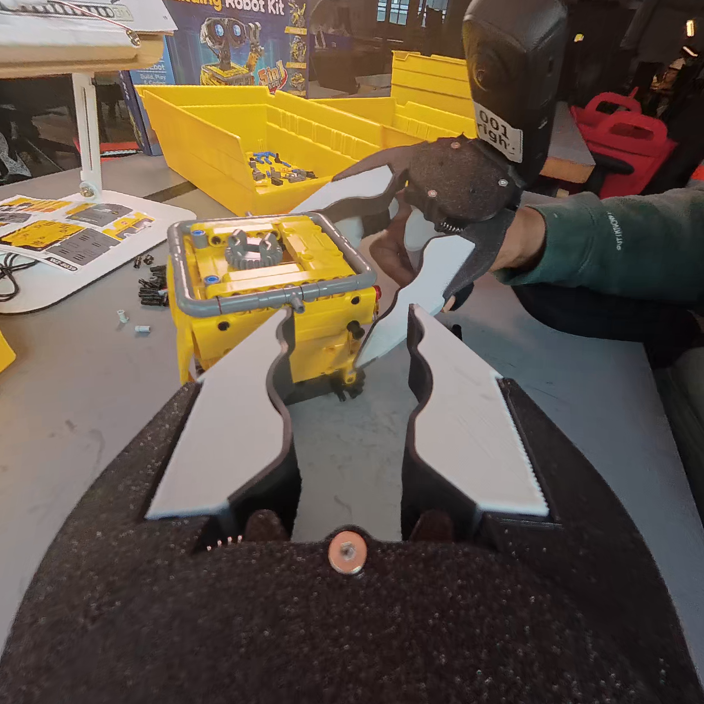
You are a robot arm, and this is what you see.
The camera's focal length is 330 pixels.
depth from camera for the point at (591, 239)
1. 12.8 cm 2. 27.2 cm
2

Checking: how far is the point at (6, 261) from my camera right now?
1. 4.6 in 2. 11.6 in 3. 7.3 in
2

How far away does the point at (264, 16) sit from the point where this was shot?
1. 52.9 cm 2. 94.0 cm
1

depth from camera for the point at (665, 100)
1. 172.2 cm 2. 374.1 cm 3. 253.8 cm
2

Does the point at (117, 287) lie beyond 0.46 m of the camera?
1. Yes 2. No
2

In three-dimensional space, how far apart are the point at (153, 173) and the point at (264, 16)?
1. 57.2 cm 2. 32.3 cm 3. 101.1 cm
2

